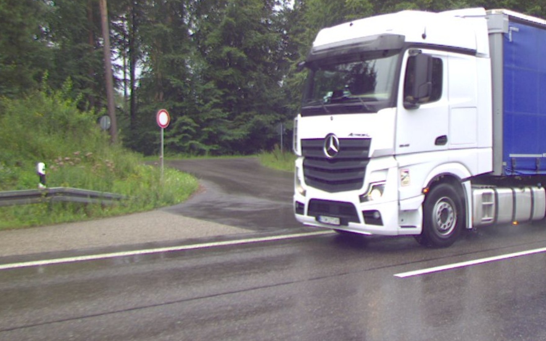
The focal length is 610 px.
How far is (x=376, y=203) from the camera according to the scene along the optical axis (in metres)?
9.43

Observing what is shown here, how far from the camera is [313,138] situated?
10750 mm

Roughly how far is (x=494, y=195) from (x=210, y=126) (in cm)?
4586

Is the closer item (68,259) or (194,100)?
(68,259)

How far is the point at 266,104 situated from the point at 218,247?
4894 cm

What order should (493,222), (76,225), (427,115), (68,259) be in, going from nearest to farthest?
(68,259), (427,115), (493,222), (76,225)

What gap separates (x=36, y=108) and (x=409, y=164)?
51.2 ft

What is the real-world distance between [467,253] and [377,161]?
1.91 metres

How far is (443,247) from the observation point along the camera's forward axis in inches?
375

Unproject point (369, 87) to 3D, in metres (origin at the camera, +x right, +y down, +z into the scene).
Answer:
(1.82, -1.49, 11.33)

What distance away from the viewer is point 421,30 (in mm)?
9346

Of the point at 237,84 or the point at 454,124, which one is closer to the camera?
the point at 454,124

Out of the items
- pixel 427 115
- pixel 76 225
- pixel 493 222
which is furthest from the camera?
pixel 76 225

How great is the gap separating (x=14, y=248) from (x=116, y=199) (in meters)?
5.81

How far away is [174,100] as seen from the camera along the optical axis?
55963mm

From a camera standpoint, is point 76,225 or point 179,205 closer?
point 76,225

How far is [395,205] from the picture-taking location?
9174mm

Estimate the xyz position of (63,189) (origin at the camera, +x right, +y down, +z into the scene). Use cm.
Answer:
(-478, 41, 1460)

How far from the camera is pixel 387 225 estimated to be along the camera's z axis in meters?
9.31

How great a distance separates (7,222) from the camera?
13.2m

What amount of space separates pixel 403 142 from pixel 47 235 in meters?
6.84

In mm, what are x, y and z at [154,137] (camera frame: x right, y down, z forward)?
(-10868, -2981, 57859)

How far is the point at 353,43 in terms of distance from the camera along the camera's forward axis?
10.1 meters
